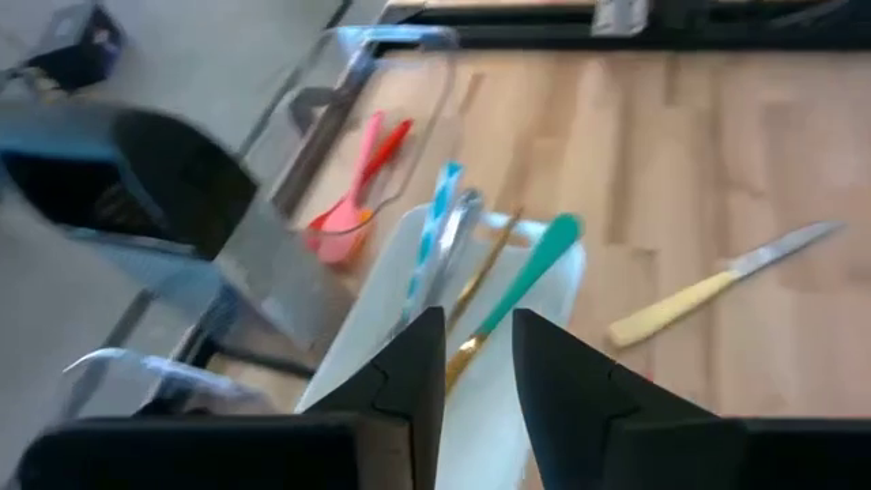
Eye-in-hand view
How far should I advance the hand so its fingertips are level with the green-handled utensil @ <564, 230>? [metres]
0.186 m
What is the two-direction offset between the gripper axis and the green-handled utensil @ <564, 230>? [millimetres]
73 mm right, then 34 mm down
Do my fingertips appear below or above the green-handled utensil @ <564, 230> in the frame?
below
